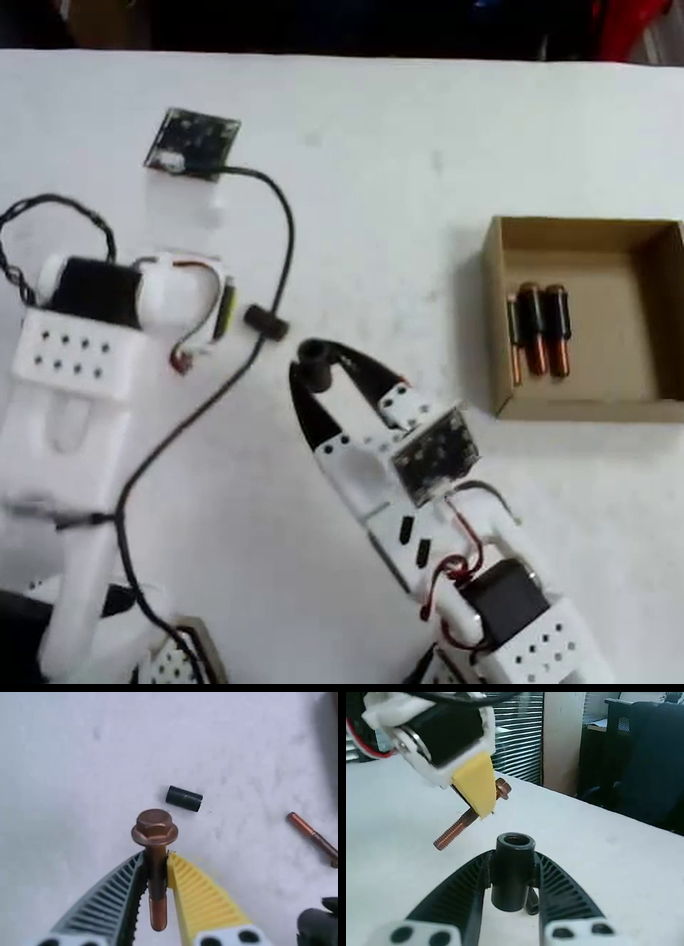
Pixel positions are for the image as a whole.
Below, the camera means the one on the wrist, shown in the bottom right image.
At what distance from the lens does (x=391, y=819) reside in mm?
400

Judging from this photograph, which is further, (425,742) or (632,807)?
(632,807)

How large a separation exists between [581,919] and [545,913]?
0.013m

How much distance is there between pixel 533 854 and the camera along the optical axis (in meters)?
0.127

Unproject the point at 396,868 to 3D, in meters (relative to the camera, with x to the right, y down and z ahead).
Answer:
(-0.156, 0.063, 0.304)

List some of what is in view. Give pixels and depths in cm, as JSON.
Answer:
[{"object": "short black tube sleeve", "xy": [514, 874], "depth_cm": 12.4}]

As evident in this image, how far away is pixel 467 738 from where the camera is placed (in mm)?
142

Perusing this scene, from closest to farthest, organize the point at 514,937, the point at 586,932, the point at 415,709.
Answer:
the point at 586,932
the point at 415,709
the point at 514,937

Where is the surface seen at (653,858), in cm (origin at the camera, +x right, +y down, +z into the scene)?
(20.8, 6.1, 37.1)

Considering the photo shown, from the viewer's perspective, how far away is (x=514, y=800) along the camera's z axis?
494 millimetres

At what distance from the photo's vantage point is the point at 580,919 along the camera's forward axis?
8.4cm

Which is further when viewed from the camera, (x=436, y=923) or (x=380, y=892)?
(x=380, y=892)

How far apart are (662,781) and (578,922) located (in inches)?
23.47

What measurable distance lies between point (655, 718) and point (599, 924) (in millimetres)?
587

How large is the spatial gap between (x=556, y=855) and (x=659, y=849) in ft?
0.581

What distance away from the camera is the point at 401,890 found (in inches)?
10.84

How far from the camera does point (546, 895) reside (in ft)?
0.320

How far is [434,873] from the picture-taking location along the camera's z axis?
0.303 m
